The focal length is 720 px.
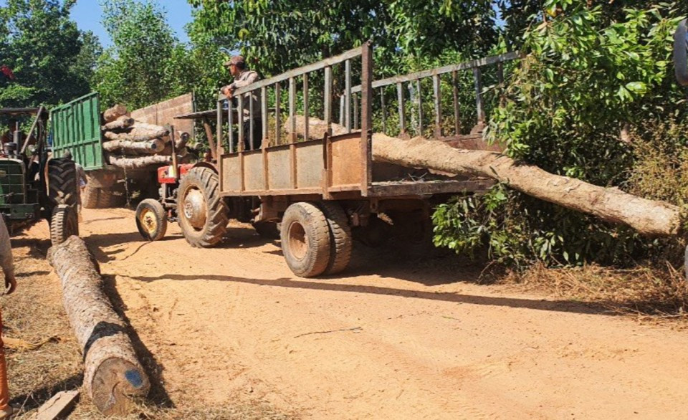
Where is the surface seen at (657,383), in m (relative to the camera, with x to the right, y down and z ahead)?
(1.90, 1.05, 4.33)

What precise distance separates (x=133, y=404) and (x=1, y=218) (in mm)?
1355

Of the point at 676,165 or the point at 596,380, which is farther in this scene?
the point at 676,165

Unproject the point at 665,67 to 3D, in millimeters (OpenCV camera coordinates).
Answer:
(2894, -1281, 6445)

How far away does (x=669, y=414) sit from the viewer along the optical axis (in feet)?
12.8

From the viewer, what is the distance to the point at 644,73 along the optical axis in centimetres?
616

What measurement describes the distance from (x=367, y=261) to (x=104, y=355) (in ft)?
16.5

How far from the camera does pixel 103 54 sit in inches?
1107

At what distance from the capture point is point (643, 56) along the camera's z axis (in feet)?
20.4

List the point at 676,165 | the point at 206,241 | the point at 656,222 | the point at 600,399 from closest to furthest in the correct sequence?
1. the point at 600,399
2. the point at 656,222
3. the point at 676,165
4. the point at 206,241

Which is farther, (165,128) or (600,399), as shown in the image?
(165,128)

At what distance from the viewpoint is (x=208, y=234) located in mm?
10133

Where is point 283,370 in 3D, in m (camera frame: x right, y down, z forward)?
(-0.42, 1.11, 4.96)

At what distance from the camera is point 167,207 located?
11.5 meters

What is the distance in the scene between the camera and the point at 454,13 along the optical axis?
8539mm

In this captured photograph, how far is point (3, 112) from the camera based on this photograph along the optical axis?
10.4 m

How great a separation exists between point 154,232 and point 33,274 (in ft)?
8.94

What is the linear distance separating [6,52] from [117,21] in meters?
6.12

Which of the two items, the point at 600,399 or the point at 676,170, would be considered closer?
the point at 600,399

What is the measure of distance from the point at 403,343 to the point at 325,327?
78 cm

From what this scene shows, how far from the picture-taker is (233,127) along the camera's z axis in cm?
1008

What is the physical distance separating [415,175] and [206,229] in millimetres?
3171

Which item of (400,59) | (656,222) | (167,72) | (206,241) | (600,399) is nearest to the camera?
(600,399)
